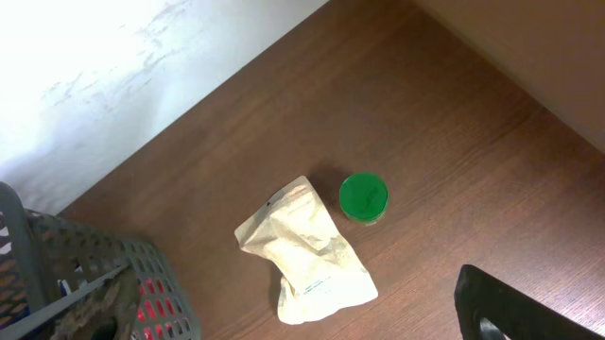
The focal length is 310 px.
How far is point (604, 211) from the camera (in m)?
0.42
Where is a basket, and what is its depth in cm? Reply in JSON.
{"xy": [60, 254], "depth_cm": 31.9}
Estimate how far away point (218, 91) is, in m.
0.62
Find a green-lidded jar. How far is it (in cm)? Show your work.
Position in the image: (364, 192)
Edges: (363, 173), (363, 223)
Size in pixels = 223 − 173 = 50 px
True size ≈ 6.8 cm
Depth = focal length × true size / size in pixels = 310 × 6.8 / 50 = 42.2 cm
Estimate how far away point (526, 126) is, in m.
0.47
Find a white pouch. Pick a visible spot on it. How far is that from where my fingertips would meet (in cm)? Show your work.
Where the fingertips would meet: at (299, 281), depth ≈ 9.5 cm
White pouch: at (288, 232), depth ≈ 47.1 cm
Ahead = object depth − fingertip depth = 47.1 − 9.5 = 37.6 cm
Right of the fingertips ≈ -1.7 cm
Down from the fingertips ≈ 6.3 cm
Straight-line distance = √(ahead² + right² + down²) = √(37.6² + (-1.7)² + 6.3²) = 38.2 cm
